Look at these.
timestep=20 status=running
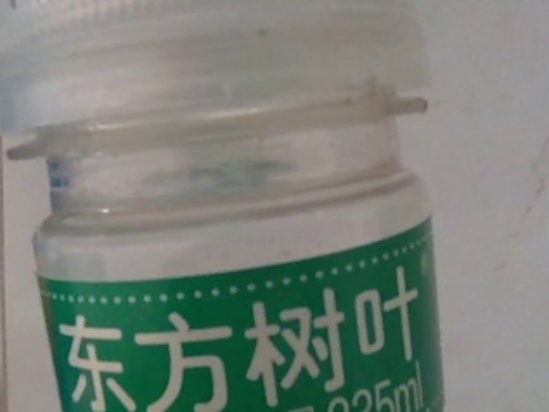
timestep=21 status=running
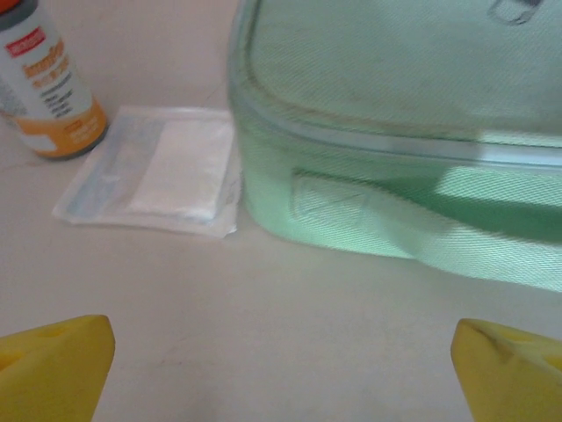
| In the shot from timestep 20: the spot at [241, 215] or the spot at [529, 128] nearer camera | spot at [241, 215] |
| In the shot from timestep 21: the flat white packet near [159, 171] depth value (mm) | 212 |
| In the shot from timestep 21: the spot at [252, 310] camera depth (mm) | 167 |
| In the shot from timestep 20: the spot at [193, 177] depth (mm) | 66 |
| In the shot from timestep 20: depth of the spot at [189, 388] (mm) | 63 |
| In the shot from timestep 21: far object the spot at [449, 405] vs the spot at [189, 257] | spot at [189, 257] |
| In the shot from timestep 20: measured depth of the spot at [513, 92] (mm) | 244 |
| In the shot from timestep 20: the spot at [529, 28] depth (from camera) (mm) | 241 |
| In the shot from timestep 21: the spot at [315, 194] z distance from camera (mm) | 143 |
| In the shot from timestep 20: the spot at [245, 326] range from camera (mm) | 63 |
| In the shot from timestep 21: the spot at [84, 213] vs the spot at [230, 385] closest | spot at [230, 385] |
